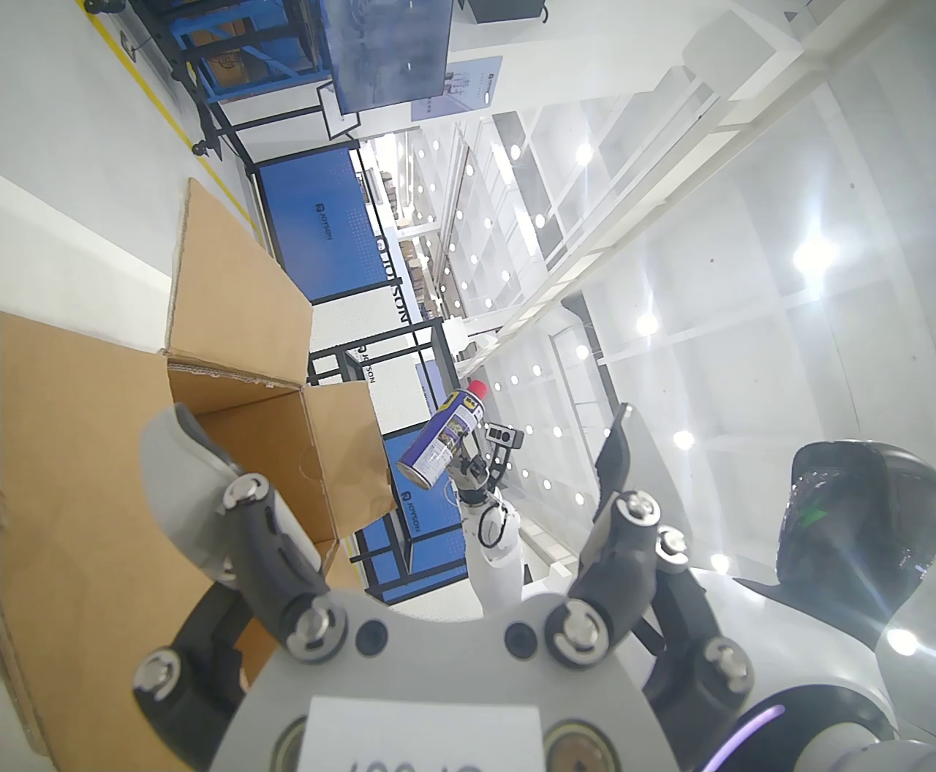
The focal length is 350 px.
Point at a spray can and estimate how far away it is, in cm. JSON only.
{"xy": [436, 443], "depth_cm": 51.6}
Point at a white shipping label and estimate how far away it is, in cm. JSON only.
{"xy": [349, 735], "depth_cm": 4.8}
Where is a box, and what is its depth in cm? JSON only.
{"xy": [96, 588], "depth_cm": 11.9}
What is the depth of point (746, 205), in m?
3.729
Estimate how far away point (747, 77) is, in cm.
287.1
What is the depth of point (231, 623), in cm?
7.8
